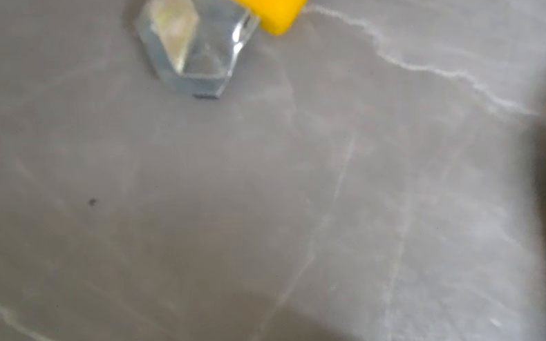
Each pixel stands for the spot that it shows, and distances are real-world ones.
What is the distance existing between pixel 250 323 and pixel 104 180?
0.040 meters

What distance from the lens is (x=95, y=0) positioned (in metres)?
0.099

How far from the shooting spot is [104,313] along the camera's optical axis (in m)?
0.095

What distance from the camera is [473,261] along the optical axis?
3.86 inches

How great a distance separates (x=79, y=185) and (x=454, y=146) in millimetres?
78

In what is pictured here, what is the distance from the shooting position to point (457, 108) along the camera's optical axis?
10.0 cm

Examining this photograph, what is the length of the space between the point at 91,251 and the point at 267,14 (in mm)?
55

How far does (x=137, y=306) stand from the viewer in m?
0.095

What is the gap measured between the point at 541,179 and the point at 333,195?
4.8 cm

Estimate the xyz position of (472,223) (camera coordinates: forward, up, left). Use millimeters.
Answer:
(99, -11, -45)

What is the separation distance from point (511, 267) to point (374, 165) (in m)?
0.039

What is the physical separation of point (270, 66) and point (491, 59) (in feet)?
0.160

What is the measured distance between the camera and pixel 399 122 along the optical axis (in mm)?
99

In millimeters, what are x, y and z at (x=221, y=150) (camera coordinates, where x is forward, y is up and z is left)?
(98, 3, 10)

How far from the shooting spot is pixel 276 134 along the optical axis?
98 mm

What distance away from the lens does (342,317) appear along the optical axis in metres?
0.096

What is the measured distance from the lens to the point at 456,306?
97mm

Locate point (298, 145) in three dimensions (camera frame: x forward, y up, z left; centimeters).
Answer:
(9.8, 0.5, -0.6)
